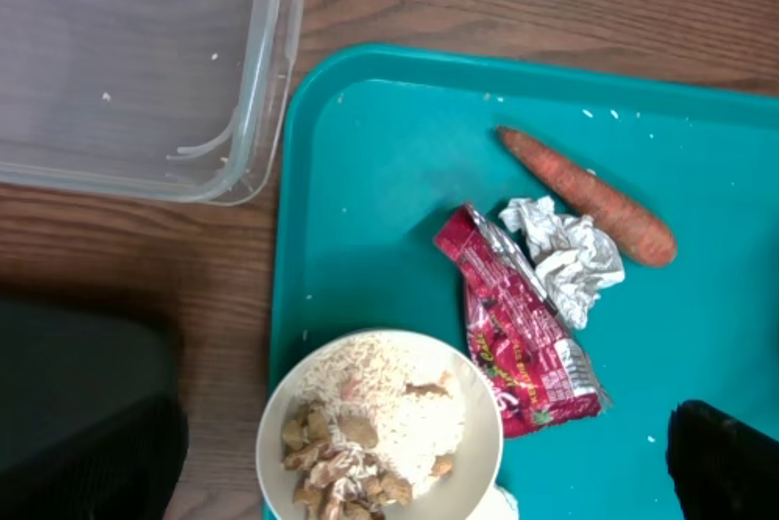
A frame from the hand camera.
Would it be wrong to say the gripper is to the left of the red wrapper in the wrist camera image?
No
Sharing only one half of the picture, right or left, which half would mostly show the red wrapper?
Right
